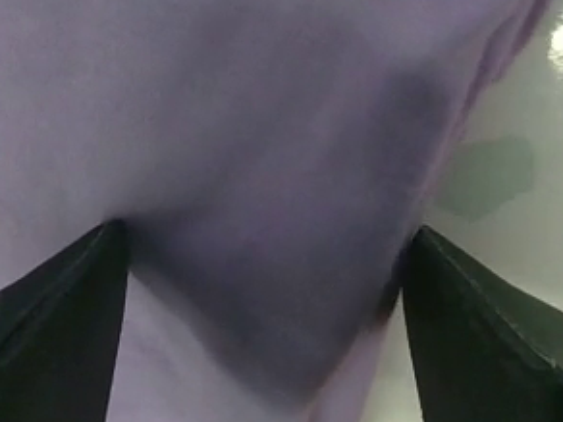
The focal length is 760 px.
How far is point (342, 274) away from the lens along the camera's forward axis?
0.464 feet

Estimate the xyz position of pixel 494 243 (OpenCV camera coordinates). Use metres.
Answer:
(0.042, 0.006, 0.150)

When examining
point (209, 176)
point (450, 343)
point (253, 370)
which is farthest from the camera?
point (253, 370)

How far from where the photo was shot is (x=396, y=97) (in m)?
0.12

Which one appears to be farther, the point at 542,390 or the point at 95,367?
the point at 95,367

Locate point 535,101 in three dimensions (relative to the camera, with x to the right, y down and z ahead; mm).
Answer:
(44, -19, 132)

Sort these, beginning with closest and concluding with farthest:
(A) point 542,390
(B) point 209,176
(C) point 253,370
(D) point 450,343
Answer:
(A) point 542,390 → (D) point 450,343 → (B) point 209,176 → (C) point 253,370

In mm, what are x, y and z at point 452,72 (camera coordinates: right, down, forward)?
(27, -22, 118)

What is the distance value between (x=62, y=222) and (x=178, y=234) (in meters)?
0.02

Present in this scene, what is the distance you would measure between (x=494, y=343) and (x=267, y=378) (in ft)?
0.24

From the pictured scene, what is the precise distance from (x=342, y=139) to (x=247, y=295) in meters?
0.04

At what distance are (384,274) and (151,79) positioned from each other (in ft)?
0.18

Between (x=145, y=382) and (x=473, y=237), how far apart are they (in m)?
0.07

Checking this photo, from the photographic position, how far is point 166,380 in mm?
162

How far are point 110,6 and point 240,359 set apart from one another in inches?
2.91

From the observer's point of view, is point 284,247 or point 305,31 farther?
point 284,247

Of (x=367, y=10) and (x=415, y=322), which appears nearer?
(x=367, y=10)

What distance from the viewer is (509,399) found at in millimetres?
85

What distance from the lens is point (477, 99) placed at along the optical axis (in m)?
0.13

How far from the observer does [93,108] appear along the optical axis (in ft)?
0.42

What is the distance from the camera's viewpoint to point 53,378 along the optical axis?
10.0cm

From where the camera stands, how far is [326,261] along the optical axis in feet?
0.46

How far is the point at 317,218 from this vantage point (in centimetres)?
13.6
